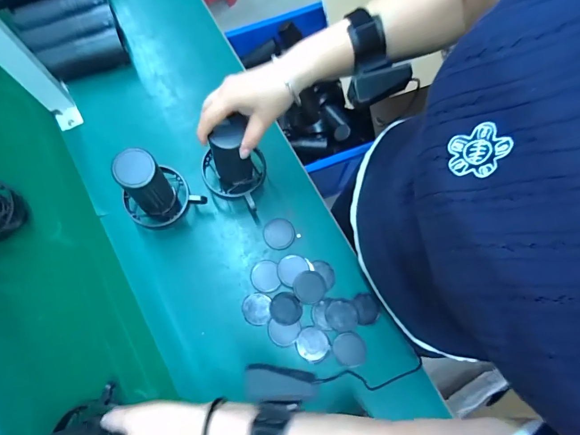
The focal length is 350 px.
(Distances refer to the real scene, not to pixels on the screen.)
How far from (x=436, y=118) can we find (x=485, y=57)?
44 mm

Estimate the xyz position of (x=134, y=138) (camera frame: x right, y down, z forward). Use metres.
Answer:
(-0.280, -0.141, 0.623)

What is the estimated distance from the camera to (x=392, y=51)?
1.313 ft

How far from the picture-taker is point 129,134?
24.80 inches

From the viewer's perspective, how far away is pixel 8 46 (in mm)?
489

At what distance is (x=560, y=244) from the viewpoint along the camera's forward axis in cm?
18.2

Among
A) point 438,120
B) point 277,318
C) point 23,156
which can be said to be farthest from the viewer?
point 23,156

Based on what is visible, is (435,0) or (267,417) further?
(435,0)

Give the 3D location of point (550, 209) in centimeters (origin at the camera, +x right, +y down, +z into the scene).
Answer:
(13.7, -0.4, 19.0)

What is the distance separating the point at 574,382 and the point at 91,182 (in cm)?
64.9

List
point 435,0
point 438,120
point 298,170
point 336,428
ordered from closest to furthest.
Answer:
point 438,120, point 336,428, point 435,0, point 298,170

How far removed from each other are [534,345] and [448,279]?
6.1cm

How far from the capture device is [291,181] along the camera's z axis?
62.9cm

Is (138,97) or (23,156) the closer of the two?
(138,97)

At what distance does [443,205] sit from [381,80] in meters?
0.214

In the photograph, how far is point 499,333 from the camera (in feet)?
0.659

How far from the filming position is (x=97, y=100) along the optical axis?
64.6 cm

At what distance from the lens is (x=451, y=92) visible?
9.72 inches

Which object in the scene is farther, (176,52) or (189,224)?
(176,52)

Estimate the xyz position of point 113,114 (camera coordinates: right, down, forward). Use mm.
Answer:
(-327, -189, 642)

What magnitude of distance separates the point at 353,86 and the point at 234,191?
9.29 inches

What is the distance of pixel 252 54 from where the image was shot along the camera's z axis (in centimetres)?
111.2

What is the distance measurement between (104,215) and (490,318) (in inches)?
22.59
